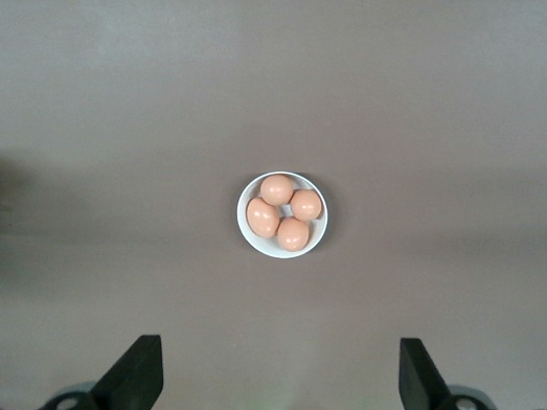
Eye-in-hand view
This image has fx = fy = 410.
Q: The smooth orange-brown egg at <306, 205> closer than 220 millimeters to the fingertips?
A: no
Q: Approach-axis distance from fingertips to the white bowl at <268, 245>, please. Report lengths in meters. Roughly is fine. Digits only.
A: 0.39
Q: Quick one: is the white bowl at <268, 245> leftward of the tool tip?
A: yes
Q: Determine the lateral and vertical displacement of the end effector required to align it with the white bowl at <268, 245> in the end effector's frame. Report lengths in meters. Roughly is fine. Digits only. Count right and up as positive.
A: (-0.04, -0.05)
